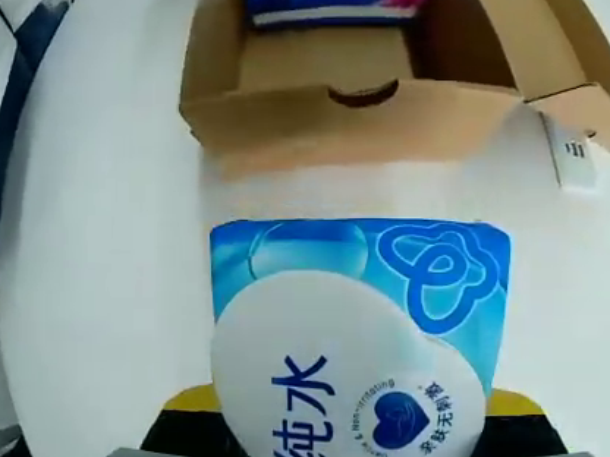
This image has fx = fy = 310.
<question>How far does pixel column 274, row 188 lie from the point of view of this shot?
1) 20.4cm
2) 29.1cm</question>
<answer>1</answer>
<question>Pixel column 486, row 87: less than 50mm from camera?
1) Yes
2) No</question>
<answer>2</answer>
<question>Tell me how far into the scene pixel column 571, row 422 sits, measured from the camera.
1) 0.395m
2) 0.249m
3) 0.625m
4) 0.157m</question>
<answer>4</answer>
